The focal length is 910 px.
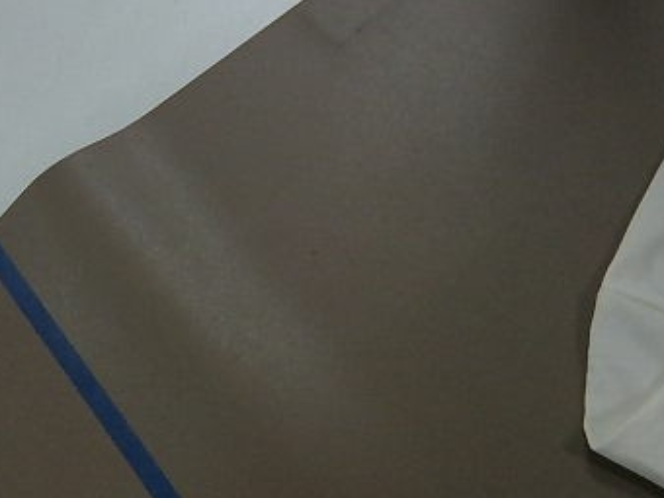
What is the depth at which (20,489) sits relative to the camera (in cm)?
39.7

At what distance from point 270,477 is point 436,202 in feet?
0.490

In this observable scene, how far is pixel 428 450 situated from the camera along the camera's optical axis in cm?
38.9

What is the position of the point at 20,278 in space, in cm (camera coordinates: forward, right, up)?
(43.5, -15.1, -1.4)

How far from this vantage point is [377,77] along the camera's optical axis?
461 millimetres

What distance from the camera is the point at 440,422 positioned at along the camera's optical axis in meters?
0.393

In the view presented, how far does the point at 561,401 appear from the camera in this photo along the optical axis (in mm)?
392

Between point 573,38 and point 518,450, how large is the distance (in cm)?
20.8

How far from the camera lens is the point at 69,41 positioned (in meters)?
0.613

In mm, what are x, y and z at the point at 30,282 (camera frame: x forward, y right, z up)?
(434, -146, -16)

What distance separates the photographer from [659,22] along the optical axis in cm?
46.0

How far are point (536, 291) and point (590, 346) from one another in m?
0.034

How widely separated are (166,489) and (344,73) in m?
0.221

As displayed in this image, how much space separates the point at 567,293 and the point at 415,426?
9.1cm

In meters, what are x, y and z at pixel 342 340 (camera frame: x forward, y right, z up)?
(0.411, 0.005, -0.042)

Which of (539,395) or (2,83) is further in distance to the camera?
(2,83)

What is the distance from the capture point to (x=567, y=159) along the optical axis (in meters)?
0.436

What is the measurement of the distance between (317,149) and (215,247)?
7.0 cm

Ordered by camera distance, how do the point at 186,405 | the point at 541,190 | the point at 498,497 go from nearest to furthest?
the point at 498,497 → the point at 186,405 → the point at 541,190

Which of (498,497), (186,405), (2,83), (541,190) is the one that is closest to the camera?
(498,497)

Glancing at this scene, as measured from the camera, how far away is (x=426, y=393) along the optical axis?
39.8 cm

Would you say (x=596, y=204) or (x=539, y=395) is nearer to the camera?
(x=539, y=395)
